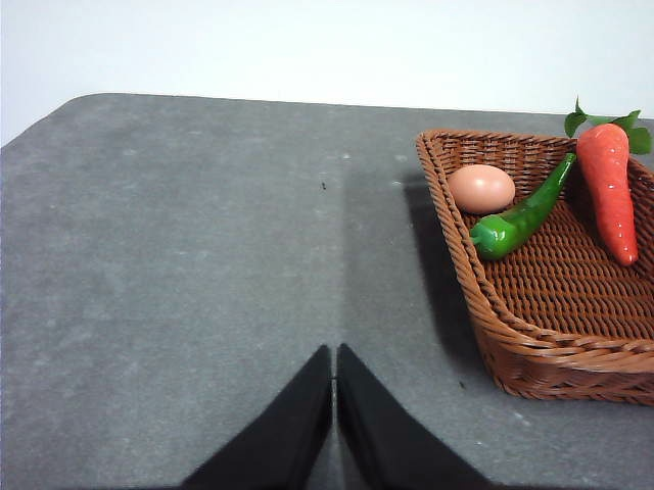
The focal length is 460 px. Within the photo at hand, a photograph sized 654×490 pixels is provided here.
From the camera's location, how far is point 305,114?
0.673 meters

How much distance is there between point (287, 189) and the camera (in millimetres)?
469

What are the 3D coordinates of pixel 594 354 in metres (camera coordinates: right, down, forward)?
(0.117, 0.049, 0.210)

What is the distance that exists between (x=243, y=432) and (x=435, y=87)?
70.3cm

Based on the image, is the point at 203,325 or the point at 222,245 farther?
the point at 222,245

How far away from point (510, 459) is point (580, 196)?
29.1 centimetres

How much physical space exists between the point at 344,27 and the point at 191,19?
212 mm

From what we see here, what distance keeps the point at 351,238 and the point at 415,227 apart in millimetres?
64

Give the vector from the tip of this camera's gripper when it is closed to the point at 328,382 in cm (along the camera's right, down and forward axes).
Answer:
(-0.2, 0.1, -2.0)

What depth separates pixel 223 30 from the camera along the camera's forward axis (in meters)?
0.654

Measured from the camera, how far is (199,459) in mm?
225

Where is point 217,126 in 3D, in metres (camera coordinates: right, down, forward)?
(-0.155, -0.158, 0.611)

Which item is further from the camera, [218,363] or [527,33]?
[527,33]

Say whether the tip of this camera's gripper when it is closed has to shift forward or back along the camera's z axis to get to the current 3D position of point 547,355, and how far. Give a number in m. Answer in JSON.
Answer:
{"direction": "forward", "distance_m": 0.088}

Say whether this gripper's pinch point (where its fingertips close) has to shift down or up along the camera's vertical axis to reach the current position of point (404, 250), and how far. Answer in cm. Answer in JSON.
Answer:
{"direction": "up", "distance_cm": 2.5}

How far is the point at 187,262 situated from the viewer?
1.167ft

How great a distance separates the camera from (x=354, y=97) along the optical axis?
71.1 cm

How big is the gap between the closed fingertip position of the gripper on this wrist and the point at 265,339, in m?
0.178

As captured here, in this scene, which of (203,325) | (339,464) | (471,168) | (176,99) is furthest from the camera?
(176,99)

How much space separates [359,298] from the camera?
33.3 cm

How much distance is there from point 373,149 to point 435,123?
15.2 centimetres

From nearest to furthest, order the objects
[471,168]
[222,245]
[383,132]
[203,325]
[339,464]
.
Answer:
[339,464], [203,325], [222,245], [471,168], [383,132]

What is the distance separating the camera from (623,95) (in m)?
0.722

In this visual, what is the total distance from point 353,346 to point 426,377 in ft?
0.158

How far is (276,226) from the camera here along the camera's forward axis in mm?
409

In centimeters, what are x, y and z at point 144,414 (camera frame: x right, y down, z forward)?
(-9.9, 8.9, 24.4)
